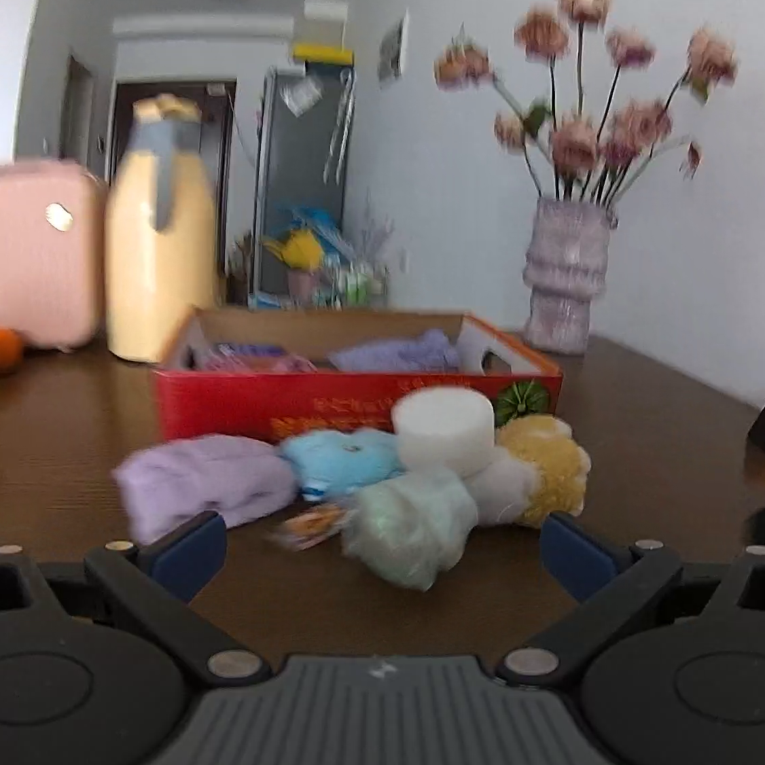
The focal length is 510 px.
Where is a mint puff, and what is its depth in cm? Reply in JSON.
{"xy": [413, 524], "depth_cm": 23.5}
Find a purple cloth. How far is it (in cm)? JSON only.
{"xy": [395, 352], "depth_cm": 54.5}
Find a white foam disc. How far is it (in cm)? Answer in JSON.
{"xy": [442, 427], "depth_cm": 28.8}
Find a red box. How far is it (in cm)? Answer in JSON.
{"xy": [355, 404], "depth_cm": 37.8}
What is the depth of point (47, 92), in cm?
219.9
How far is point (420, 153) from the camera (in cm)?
188.6
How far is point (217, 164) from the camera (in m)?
4.240
